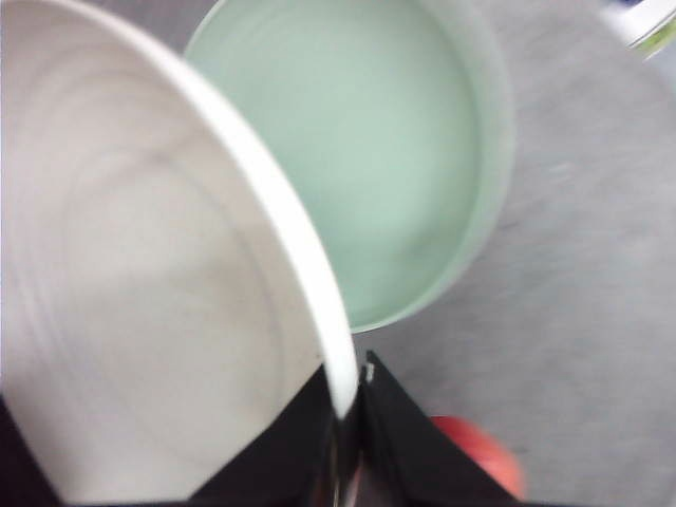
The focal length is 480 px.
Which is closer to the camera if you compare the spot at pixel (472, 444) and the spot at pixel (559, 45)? The spot at pixel (472, 444).
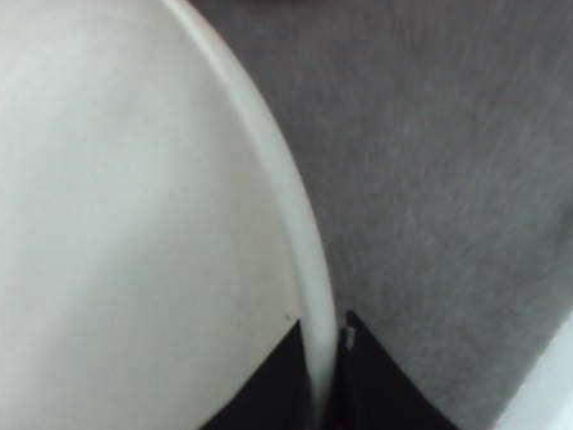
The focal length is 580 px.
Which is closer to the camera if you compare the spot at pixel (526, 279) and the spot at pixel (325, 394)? The spot at pixel (325, 394).
